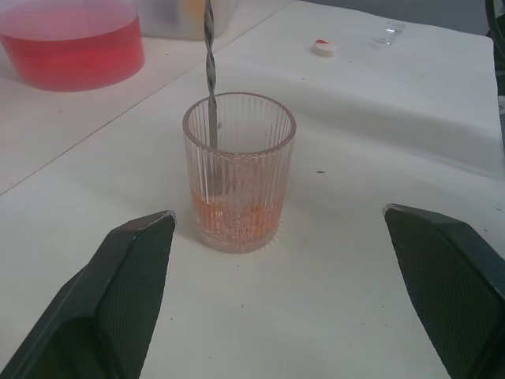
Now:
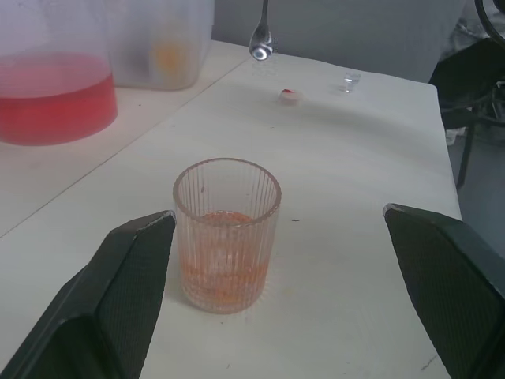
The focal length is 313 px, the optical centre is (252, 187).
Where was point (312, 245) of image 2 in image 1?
[332, 195]
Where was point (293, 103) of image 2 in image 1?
[328, 54]
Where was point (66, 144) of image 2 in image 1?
[94, 90]
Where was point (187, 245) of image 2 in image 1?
[200, 181]
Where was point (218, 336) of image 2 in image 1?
[229, 274]
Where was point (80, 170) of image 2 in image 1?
[106, 115]
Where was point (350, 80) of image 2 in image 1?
[392, 31]
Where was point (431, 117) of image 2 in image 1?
[482, 71]
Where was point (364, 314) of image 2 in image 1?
[382, 265]
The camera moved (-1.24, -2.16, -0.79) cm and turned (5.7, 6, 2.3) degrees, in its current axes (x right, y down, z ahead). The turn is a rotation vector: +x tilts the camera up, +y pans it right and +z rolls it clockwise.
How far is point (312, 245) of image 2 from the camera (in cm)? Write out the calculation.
In image 1: (332, 195)
Lens distortion: small
Corrected for the turn = (332, 195) rotated by (-5.7, -6, -2.3) degrees = (299, 223)
Disparity in y = 223 - 245 = -22 px
Pixels from centre = 223 - 187 = 36 px
Depth = (focal length × move down - pixels from centre × move ahead) / disparity = (313 × (-2.16) - 36 × (-0.79)) / (-22) = (-676.08 - (-28.44)) / (-22) = -647.64 / (-22) = 29.4 cm
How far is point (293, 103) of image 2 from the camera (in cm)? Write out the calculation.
In image 1: (328, 54)
Lens distortion: small
Corrected for the turn = (328, 54) rotated by (-5.7, -6, -2.3) degrees = (287, 89)
Disparity in y = 89 - 103 = -14 px
Pixels from centre = 89 - 187 = -98 px
Depth = (focal length × move down - pixels from centre × move ahead) / disparity = (313 × (-2.16) - (-98) × (-0.79)) / (-14) = (-676.08 - 77.42) / (-14) = -753.5 / (-14) = 53.8 cm
